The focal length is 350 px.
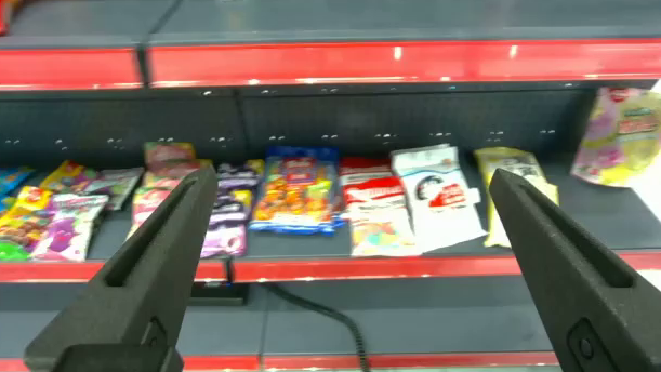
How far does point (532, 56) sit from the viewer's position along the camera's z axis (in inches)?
14.47

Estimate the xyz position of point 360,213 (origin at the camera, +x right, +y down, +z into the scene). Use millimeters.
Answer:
(58, 54, 681)

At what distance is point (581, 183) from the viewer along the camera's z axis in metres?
0.783

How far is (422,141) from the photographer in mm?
823

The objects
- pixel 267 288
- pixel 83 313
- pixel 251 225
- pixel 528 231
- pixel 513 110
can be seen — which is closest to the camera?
pixel 83 313

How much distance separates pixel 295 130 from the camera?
0.789 metres

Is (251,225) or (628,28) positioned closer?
(628,28)

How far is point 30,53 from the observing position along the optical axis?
14.41 inches

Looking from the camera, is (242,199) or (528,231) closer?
(528,231)

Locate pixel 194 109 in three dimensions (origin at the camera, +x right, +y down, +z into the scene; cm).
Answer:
(-28.8, -16.1, 75.3)

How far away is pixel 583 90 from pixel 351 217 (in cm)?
55.5

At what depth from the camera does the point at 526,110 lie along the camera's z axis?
30.46 inches

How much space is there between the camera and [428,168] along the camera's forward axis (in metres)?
0.743

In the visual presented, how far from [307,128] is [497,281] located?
0.709 metres

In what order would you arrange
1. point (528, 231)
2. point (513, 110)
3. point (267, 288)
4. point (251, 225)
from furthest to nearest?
point (267, 288) → point (513, 110) → point (251, 225) → point (528, 231)

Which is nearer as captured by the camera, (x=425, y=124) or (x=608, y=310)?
(x=608, y=310)

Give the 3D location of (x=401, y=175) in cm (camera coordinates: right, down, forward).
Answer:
(14.7, -2.0, 72.9)

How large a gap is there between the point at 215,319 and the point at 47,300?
1.649ft

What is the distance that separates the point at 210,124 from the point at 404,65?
0.532m

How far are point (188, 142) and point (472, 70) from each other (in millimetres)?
641

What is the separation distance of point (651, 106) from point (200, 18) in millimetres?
844

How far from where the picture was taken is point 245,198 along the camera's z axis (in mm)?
726

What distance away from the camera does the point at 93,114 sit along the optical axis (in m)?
0.756
